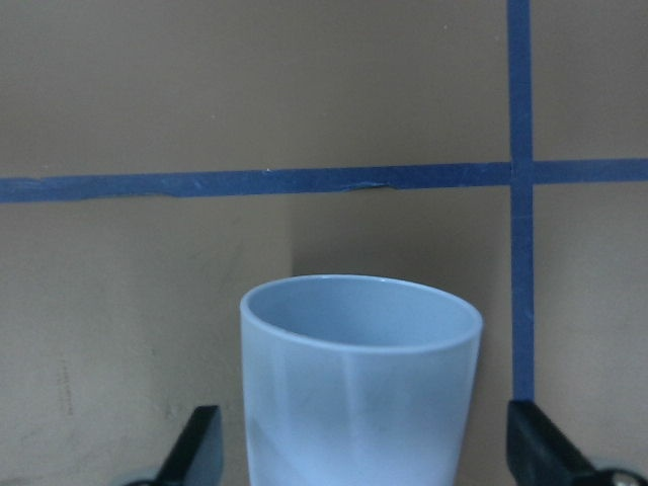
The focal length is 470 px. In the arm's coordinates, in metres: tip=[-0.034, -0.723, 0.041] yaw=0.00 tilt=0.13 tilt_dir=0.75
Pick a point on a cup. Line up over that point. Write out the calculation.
Cup: pixel (358, 395)
Going straight down, the gripper lands at: (361, 413)
Gap right in the image: about -0.003 m
Gap up in the image: about 0.012 m
Image right, in the arm's axes = (cos(yaw), sin(yaw)) = (cos(0.00), sin(0.00)) = (1.000, 0.000)
Image up, in the arm's axes = (-sin(yaw), cos(yaw)) = (0.000, 1.000)
Move = gap right * image right + gap up * image up = -0.003 * (1.000, 0.000) + 0.012 * (0.000, 1.000) = (-0.003, 0.012) m
Goal = tip + move = (-0.034, -0.723) + (-0.003, 0.012) = (-0.037, -0.711) m
Distance to move = sqrt((-0.003)^2 + 0.012^2) = 0.012 m
Already lined up (within 0.02 m)? 0.012 < 0.02, so yes
